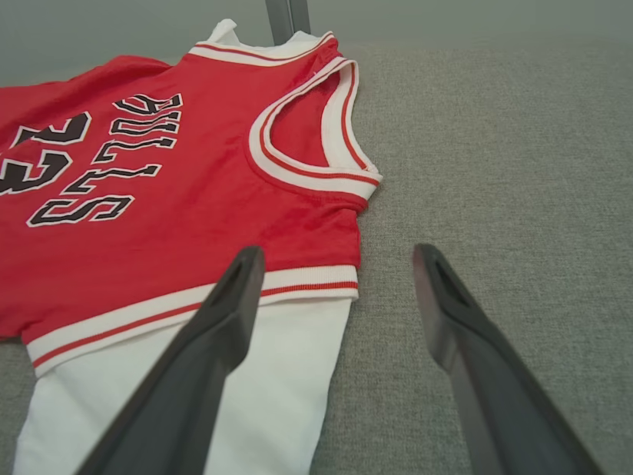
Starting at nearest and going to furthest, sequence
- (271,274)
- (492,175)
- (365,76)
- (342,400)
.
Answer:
(342,400) → (271,274) → (492,175) → (365,76)

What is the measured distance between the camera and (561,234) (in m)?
0.193

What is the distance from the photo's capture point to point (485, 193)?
0.214m

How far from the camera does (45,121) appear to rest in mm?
316

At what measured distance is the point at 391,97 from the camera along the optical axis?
0.289 m

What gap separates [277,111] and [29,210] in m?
0.176

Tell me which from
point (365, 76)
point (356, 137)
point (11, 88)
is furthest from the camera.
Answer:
point (11, 88)

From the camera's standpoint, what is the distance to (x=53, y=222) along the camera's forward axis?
233 millimetres

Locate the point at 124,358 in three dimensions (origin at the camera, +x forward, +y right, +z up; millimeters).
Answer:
(171, -85, -54)

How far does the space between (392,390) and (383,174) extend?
12.5 cm

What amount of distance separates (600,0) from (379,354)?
725 mm

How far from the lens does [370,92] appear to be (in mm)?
297

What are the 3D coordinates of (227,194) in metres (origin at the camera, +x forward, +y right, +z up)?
(0.230, -0.053, 0.026)

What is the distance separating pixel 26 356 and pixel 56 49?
2.348 feet

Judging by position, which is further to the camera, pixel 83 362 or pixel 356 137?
pixel 356 137

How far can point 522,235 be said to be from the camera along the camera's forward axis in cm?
19.5

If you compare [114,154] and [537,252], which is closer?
[537,252]

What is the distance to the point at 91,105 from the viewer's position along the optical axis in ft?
1.060

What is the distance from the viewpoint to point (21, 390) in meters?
0.178

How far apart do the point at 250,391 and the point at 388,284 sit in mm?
79

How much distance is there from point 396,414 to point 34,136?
12.08 inches

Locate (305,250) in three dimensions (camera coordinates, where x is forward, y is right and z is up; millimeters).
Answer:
(192, -5, -6)
